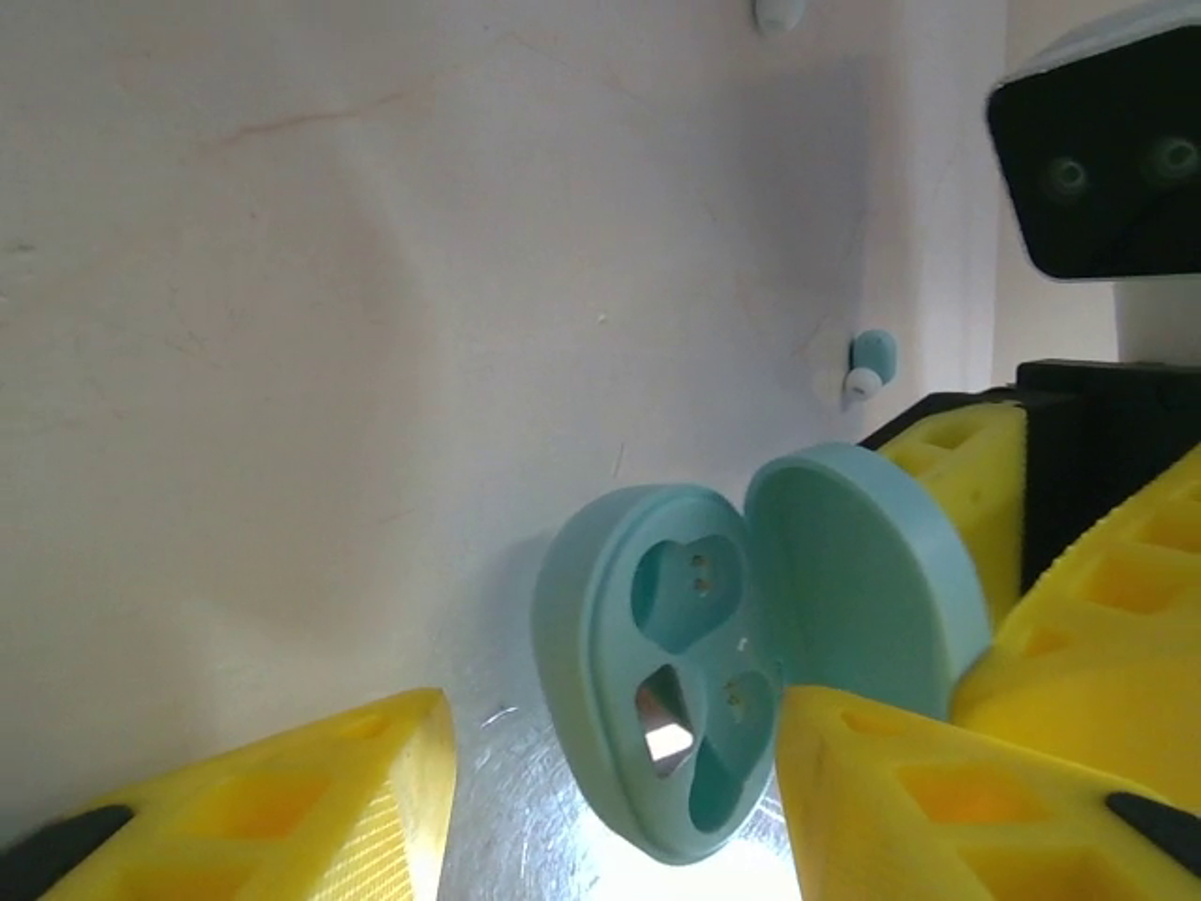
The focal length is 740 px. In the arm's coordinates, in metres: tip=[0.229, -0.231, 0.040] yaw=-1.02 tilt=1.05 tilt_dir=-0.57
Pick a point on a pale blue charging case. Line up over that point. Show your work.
Pale blue charging case: at (648, 676)
Spot straight below the gripper: (596, 719)
Gap right in the image ~ 0.009 m
Gap up in the image ~ 0.004 m
Image right, in the arm's axes = (cos(yaw), sin(yaw)) = (cos(-1.02), sin(-1.02)) = (0.523, -0.852)
Image up, in the arm's axes = (-sin(yaw), cos(yaw)) = (0.852, 0.523)
Move = gap right * image right + gap up * image up = 0.009 * (0.523, -0.852) + 0.004 * (0.852, 0.523) = (0.008, -0.006) m
New position = tip + move = (0.229, -0.231) + (0.008, -0.006) = (0.237, -0.237) m
Length of the move = sqrt(0.008**2 + (-0.006)**2) = 0.010 m
Lined up already (within 0.02 m)? 0.010 < 0.02, so yes
